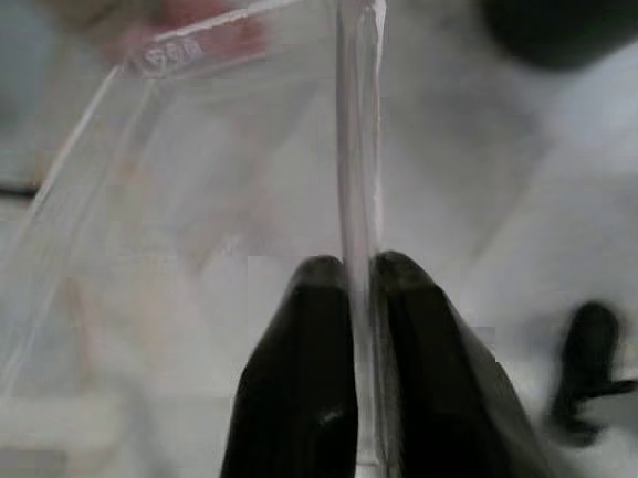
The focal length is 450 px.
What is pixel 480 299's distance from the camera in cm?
61.5

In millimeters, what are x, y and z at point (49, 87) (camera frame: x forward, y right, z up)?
(835, -505, 283)

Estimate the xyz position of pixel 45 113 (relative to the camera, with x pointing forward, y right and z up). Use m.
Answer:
(0.836, -0.511, 0.236)

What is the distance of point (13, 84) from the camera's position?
2.772 ft

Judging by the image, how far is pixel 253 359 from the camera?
7.8 centimetres

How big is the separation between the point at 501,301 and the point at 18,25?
98.1 cm

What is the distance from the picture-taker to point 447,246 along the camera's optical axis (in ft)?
2.029

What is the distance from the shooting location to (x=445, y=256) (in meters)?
0.618

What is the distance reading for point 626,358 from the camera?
59.5cm

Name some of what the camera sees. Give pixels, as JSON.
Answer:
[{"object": "clear plastic tray", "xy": [186, 182]}]

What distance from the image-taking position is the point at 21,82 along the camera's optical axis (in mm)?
843

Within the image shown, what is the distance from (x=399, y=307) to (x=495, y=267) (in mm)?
592

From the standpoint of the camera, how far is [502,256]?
61.5 centimetres
